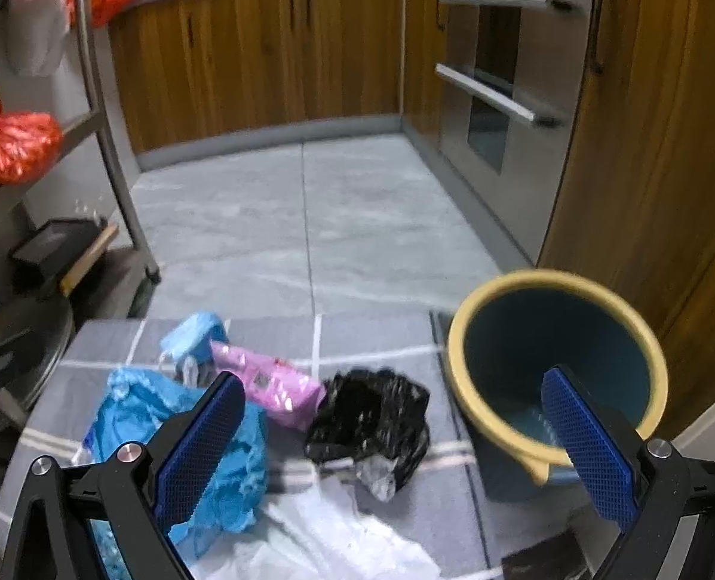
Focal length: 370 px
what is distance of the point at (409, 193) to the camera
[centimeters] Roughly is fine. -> around 113 centimeters
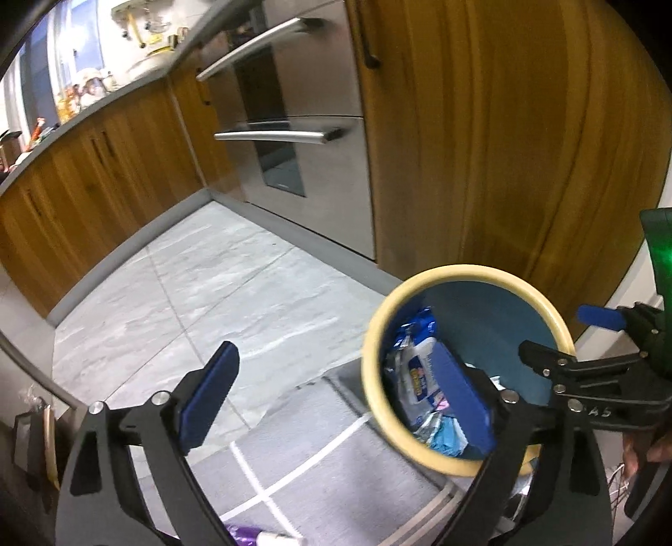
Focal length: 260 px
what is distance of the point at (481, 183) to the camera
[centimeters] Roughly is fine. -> around 28 centimeters
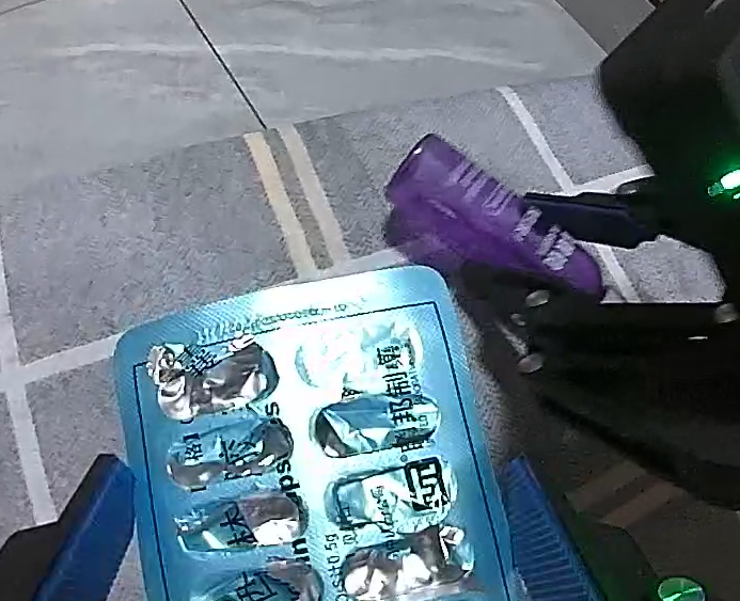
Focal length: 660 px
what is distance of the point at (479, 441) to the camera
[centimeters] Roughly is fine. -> around 12 centimeters
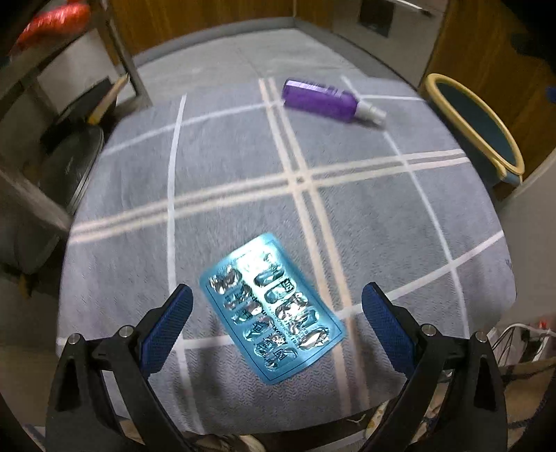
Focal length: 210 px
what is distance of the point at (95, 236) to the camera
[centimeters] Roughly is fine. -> around 17 centimeters
